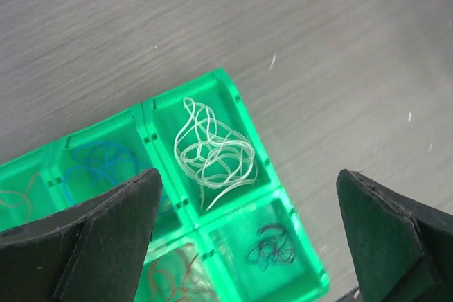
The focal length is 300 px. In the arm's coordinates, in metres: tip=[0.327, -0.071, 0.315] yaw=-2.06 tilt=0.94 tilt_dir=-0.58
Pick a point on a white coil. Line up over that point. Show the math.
White coil: pixel (215, 152)
Going straight down, the gripper lands at: (232, 161)
Offset right in the picture ≈ -0.025 m
Offset up in the picture ≈ 0.013 m
Picture right, in the arm's axes = (cos(yaw), sin(yaw)) = (cos(-2.06), sin(-2.06)) = (-0.470, -0.883)
Picture up, in the arm's axes = (-sin(yaw), cos(yaw)) = (0.883, -0.470)
Move = offset right × picture right + offset up × picture up = -0.025 × (-0.470, -0.883) + 0.013 × (0.883, -0.470) = (0.023, 0.016) m
Target = tip + move = (0.327, -0.071) + (0.023, 0.016) = (0.350, -0.055) m
Length of the move = √(0.023² + 0.016²) = 0.028 m
Already lined up (within 0.02 m)? 0.028 ≥ 0.02, so no
